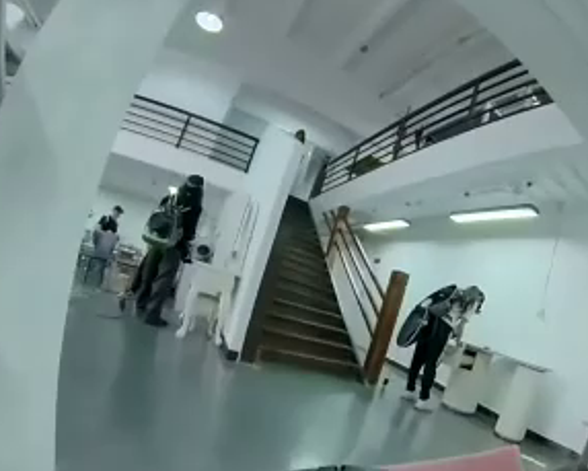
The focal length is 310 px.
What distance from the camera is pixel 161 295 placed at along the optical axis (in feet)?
10.014

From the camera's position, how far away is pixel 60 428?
0.992 metres

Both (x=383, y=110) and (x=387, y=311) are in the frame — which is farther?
(x=383, y=110)

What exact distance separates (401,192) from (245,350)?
2.855 metres

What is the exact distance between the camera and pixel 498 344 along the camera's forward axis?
2858 mm

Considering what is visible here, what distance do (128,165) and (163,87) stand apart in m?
1.661

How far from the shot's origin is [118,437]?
3.542 feet

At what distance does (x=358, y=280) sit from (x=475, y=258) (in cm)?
157.1

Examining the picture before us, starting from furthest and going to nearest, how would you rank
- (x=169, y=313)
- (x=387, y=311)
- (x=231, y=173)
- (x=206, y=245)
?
(x=231, y=173) > (x=206, y=245) > (x=169, y=313) > (x=387, y=311)

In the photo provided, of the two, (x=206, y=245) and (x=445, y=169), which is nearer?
(x=445, y=169)

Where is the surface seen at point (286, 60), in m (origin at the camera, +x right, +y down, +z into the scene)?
(-0.200, -3.512, 6.196)

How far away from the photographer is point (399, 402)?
2.525 m

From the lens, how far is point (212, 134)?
624.4 cm

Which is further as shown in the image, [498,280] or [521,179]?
[498,280]

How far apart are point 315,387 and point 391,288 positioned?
4.355 feet

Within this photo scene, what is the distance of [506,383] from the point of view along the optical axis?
8.233 feet

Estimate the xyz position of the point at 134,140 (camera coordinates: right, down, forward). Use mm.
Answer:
(-3020, -1881, 5878)

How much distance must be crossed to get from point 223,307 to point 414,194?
2783mm

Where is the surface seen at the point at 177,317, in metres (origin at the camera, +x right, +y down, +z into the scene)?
(-1.403, 0.931, 3.575)

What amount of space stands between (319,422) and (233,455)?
75.9 cm

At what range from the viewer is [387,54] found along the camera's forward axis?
561.6 centimetres

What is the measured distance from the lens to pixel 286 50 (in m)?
6.129

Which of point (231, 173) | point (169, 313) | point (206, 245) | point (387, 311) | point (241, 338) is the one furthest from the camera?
point (231, 173)
